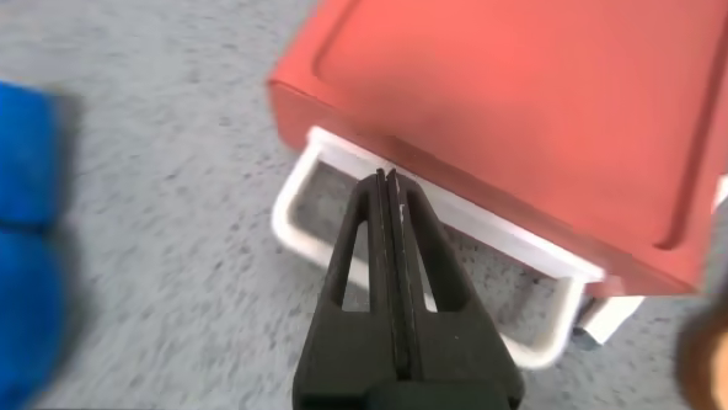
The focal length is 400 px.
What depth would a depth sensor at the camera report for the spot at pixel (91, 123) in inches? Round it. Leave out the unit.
9

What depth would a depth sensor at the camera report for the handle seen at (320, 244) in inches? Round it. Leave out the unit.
7

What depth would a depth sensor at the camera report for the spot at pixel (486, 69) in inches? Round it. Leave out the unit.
7

